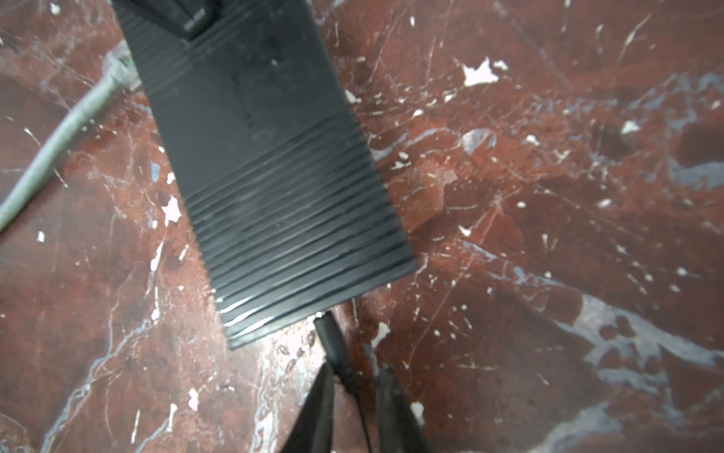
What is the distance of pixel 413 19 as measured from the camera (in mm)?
101

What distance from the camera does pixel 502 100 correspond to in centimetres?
9.4

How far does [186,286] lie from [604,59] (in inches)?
7.27

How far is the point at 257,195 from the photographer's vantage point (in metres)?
0.083

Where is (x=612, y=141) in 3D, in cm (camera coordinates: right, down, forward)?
(8.9, -2.8, 8.7)

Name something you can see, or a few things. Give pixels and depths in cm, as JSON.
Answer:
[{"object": "box", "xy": [264, 166], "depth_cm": 8.3}, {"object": "plug", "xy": [331, 337], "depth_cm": 9.5}]

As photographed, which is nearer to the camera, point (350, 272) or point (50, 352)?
point (350, 272)

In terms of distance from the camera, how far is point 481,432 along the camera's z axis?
0.093 metres

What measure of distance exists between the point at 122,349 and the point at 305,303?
11.4 centimetres

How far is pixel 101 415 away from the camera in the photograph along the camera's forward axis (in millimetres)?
127

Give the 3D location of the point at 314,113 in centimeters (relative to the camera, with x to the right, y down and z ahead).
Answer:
(-1.2, -3.4, 8.1)

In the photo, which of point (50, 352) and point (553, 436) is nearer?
point (553, 436)

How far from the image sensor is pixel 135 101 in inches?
4.95

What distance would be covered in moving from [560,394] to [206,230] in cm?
13.3

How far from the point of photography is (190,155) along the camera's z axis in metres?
0.089

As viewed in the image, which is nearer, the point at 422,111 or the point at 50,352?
the point at 422,111

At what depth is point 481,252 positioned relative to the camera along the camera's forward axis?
9.4cm

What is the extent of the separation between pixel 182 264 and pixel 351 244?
0.091m
